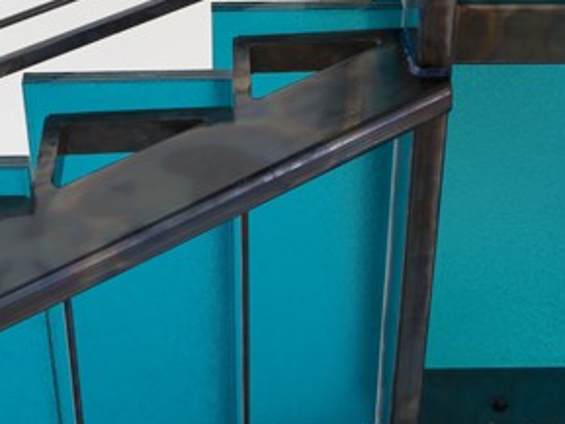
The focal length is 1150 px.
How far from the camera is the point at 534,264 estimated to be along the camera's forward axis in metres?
1.53

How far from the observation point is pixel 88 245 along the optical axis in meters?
0.83

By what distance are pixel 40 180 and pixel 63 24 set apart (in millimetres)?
3102

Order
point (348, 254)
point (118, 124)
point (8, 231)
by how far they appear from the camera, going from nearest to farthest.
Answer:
point (8, 231) → point (118, 124) → point (348, 254)

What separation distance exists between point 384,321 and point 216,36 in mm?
383

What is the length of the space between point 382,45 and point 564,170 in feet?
1.72

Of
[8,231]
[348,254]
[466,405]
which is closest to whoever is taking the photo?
[8,231]

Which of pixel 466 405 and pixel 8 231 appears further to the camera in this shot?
pixel 466 405

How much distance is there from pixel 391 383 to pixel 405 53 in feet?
1.36

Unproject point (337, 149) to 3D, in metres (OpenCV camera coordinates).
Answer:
(0.04, -0.05, 0.91)

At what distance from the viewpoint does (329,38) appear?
105cm

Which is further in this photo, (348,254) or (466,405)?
(466,405)

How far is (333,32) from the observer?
106cm

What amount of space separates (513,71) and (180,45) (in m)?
2.57

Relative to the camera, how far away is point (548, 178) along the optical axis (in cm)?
147

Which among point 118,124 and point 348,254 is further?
point 348,254

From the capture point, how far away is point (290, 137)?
91cm

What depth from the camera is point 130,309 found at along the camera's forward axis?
1.17 m

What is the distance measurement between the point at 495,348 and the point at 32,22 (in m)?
2.68

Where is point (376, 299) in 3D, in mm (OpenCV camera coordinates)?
(102, 96, 1303)

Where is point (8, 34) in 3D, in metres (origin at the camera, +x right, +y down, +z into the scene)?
(-0.94, -0.61, 3.87)

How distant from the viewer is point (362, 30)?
1.05 m

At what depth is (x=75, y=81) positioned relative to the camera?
102 centimetres
